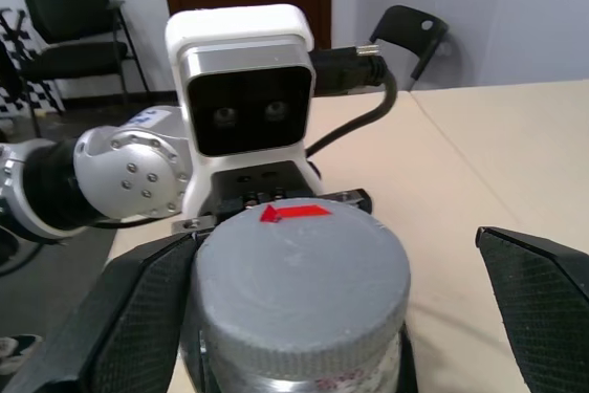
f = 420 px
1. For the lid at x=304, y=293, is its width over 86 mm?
no
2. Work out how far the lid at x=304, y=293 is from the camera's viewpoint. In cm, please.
Maybe 8.1 cm.
